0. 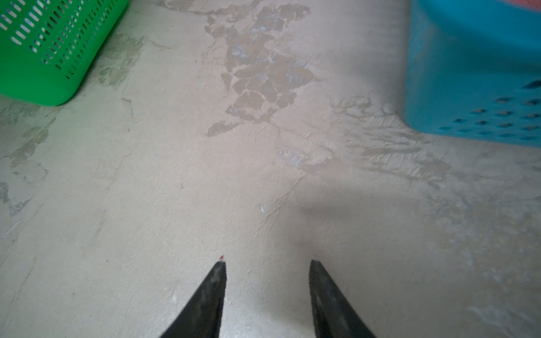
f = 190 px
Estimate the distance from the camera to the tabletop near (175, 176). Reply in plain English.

The tabletop near (175, 176) is at a depth of 18 cm.

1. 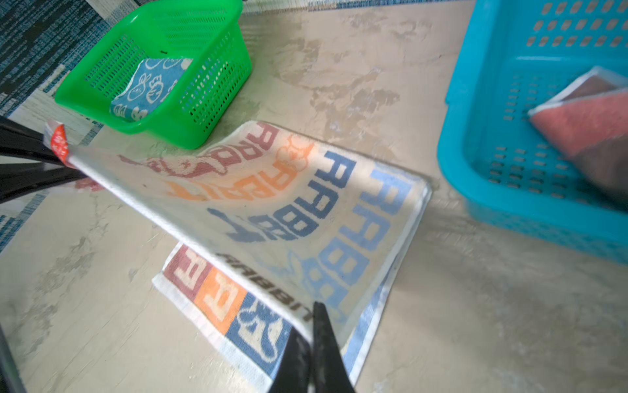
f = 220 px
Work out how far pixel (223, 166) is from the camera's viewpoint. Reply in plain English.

The depth of pixel (223, 166) is 26 cm.

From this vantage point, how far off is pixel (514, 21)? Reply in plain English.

The image puts pixel (514, 21) at a depth of 22 cm.

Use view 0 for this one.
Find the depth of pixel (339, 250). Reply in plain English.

From where the picture was taken, pixel (339, 250) is about 14 cm away.

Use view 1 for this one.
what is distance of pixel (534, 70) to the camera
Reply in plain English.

In camera coordinates, pixel (534, 70) has a depth of 24 cm.

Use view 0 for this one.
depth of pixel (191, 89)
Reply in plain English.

The distance between the lens and pixel (191, 89) is 21 cm.

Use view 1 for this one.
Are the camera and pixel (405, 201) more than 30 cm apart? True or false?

false

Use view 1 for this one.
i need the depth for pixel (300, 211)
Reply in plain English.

Pixel (300, 211) lies at roughly 24 cm from the camera.

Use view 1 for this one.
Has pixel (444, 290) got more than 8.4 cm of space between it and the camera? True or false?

true

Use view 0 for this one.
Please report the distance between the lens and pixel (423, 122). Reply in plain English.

Pixel (423, 122) appears at a camera distance of 13 cm.

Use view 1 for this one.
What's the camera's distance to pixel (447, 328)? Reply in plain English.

Looking through the camera, pixel (447, 328) is about 18 cm away.

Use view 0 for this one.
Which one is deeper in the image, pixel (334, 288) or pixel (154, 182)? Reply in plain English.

Between pixel (334, 288) and pixel (154, 182), the one that lies farther from the camera is pixel (154, 182).

